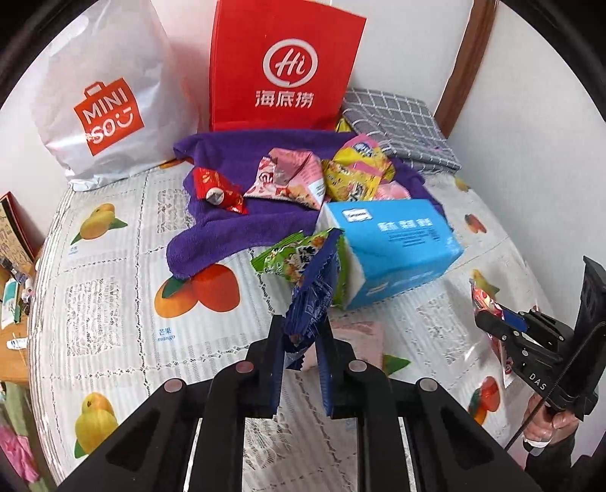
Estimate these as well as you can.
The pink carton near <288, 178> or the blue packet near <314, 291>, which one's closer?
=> The blue packet is closer.
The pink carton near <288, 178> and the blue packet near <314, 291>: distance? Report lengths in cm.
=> Around 17.7 centimeters, point to point.
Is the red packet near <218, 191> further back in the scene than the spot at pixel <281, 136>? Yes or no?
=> no
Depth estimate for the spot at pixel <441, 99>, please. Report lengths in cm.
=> The depth is 51.2 centimeters.
